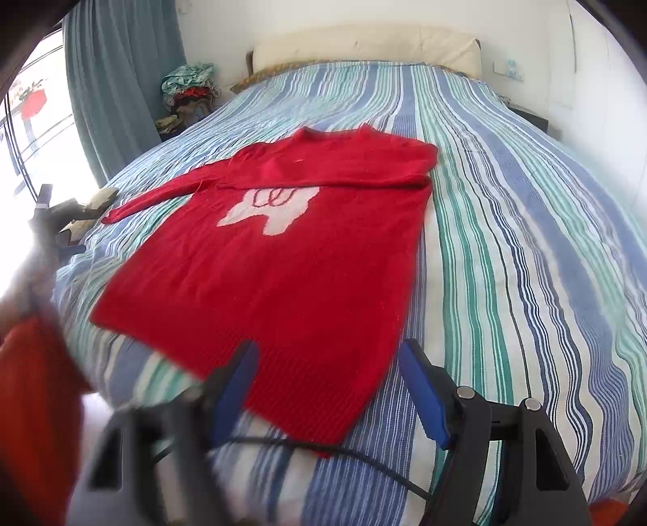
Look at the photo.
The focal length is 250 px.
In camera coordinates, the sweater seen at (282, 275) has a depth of 8.3 in.
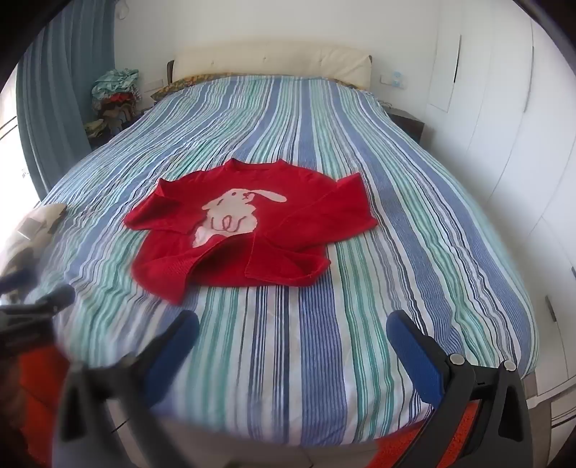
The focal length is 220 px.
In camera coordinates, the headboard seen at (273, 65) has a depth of 48.0 in.
